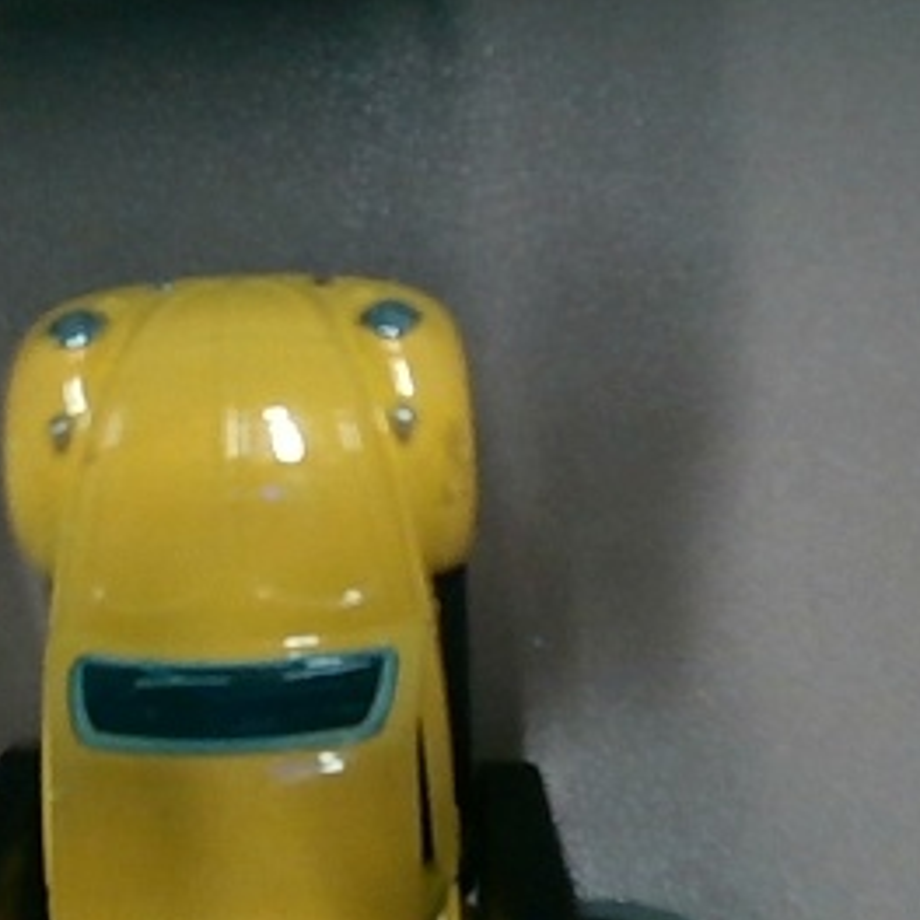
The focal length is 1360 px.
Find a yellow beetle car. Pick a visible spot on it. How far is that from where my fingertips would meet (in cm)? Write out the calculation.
Where the fingertips would meet: pixel (268, 880), depth: about 16.4 cm
Yellow beetle car: pixel (246, 701), depth: about 12.8 cm
Ahead = object depth - fingertip depth = 12.8 - 16.4 = -3.6 cm
Right of the fingertips: about 0.0 cm
Down from the fingertips: about -3.1 cm
Distance = sqrt(ahead^2 + right^2 + down^2) = sqrt((-3.6)^2 + 0.0^2 + (-3.1)^2) = 4.8 cm
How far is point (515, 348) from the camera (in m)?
0.158
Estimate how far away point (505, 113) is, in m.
0.154
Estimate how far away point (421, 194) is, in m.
0.155
